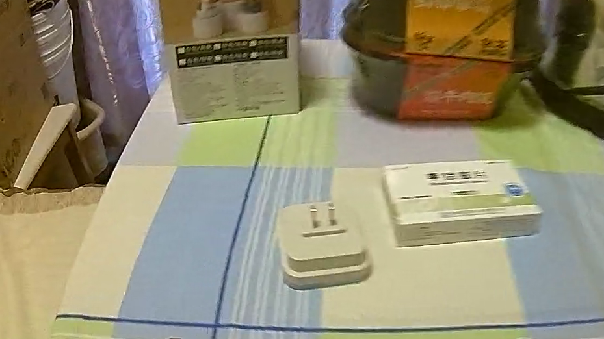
Question: depth check: moving the white plug adapter @ (318, 235) to the cardboard box @ (0, 91), does it go closer to the camera or farther from it?
Answer: farther

Question: left or right: which way does the white plug adapter @ (318, 235) go to reach the cardboard box @ (0, 91)?
Answer: left

Question: Is the white plug adapter @ (318, 235) too broad to fit between fingers with a 3 centimeters opening?
Answer: yes

Question: In the camera image, is the cardboard box @ (0, 91) up or down from the white plug adapter @ (318, 235)?
Answer: up

